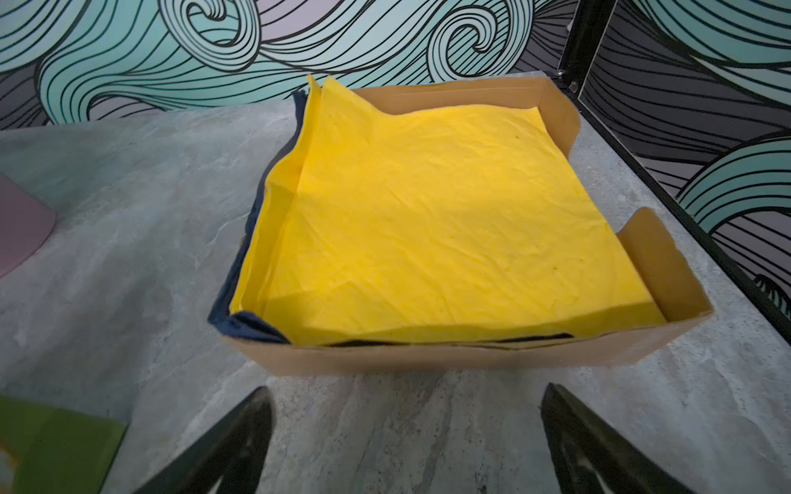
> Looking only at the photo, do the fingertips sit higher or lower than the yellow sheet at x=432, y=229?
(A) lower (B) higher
A
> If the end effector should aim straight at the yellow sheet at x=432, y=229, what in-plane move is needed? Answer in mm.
18 millimeters to the right / 20 millimeters up
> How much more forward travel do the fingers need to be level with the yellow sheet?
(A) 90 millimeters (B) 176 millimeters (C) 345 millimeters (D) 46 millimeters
A
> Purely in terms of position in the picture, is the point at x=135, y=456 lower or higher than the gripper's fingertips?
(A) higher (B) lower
B
